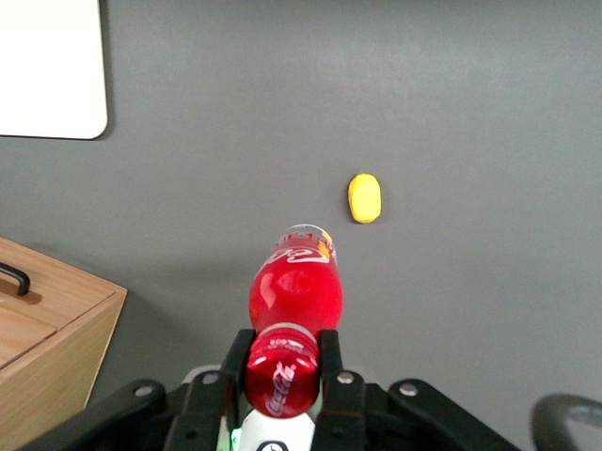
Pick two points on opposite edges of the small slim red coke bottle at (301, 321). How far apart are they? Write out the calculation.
Physical size ≈ 4.4 cm
Opposite edges: (250, 318), (338, 324)
Size in pixels = √((338 − 250)² + (324 − 318)²) = 88 px
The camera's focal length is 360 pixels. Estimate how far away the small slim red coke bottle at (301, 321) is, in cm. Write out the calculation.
Depth = focal length × physical size / size in pixels = 360 × 4.4 / 88 = 18.0 cm
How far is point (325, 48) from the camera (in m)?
0.568
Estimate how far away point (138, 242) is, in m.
0.640
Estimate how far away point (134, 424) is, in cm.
9.6
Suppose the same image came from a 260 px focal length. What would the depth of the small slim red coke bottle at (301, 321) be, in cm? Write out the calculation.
Depth = focal length × physical size / size in pixels = 260 × 4.4 / 88 = 13.0 cm
